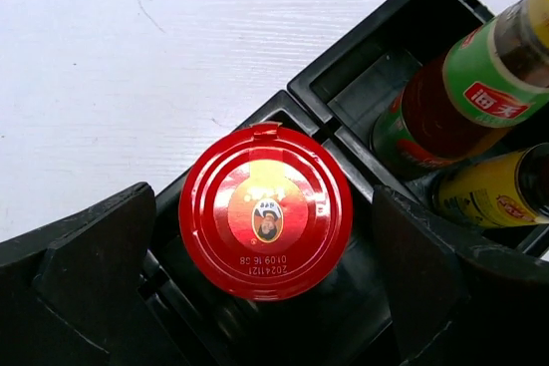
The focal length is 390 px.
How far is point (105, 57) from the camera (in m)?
0.313
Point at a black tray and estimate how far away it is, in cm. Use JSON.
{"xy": [344, 100], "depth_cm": 29.5}
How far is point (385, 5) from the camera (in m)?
0.227
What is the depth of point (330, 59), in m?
0.221
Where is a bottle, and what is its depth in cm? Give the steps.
Position in the image: (500, 74)
Edge pixels: (475, 30), (537, 108)
Size in pixels = √((537 - 475)² + (108 - 30)²) = 100 px
Real size ≈ 3.6 cm
Depth = focal length × real size / size in pixels = 390 × 3.6 / 100 = 14.0 cm
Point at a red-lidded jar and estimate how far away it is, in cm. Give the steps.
Position in the image: (266, 211)
Edge pixels: (204, 274), (327, 152)
Size in pixels = √((327 - 204)² + (274 - 152)²) = 173 px
Real size ≈ 6.5 cm
Depth = focal length × real size / size in pixels = 390 × 6.5 / 173 = 14.7 cm
